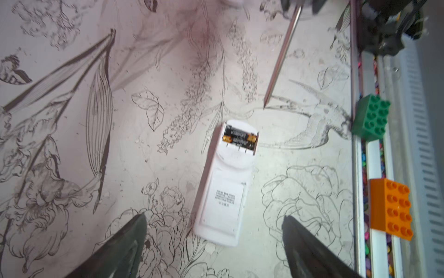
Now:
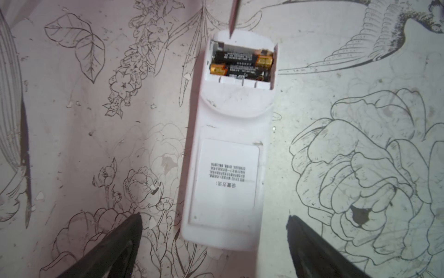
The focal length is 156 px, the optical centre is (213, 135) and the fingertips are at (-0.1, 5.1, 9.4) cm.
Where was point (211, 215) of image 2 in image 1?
[213, 220]
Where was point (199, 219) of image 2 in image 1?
[206, 221]
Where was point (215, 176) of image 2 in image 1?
[218, 198]
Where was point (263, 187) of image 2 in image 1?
[244, 209]
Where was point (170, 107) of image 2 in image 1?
[196, 153]
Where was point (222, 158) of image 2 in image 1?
[223, 188]
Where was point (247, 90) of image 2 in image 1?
[241, 153]
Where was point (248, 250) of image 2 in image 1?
[231, 246]
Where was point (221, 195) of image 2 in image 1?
[220, 209]
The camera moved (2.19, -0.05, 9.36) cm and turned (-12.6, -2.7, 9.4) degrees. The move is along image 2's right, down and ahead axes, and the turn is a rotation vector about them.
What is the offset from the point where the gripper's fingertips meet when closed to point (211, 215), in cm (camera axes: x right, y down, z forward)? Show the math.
In image 1: (213, 220)
Lens distortion: small, but non-square pixels can throw off triangulation
Depth ≈ 10.8 cm
Right of the camera ≈ -0.1 cm
Down from the camera ≈ 5.1 cm
Offset = (right, down, depth) - fingertips = (-0.1, 5.1, 10.8) - (-0.1, 5.1, 9.4) = (0.0, 0.0, 1.4) cm
Between the fingers? maybe
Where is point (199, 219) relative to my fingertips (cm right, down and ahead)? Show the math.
In image 1: (206, 221)
Lens distortion: small, but non-square pixels can throw off triangulation
Depth ≈ 10.7 cm
Right of the camera ≈ -1.0 cm
Down from the camera ≈ 5.3 cm
Offset = (right, down, depth) - fingertips = (-1.0, 5.3, 10.7) - (-0.1, 5.1, 9.4) = (-0.9, 0.2, 1.3) cm
Between the fingers? maybe
